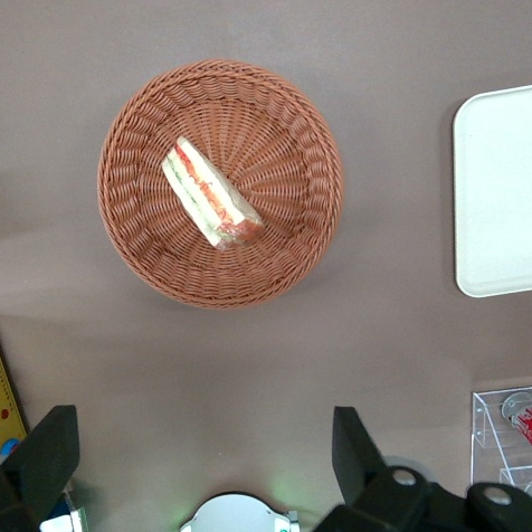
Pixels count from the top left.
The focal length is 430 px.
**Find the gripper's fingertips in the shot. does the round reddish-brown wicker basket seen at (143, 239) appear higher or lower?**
The round reddish-brown wicker basket seen at (143, 239) is higher in the shot.

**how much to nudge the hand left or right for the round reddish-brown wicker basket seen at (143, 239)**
For the round reddish-brown wicker basket seen at (143, 239): 0.113 m left.

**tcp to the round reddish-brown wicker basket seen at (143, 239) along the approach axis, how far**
Estimated 0.414 m.

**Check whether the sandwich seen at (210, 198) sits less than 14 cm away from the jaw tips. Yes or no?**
No

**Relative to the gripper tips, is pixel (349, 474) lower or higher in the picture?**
In the picture, pixel (349, 474) appears lower than the gripper tips.

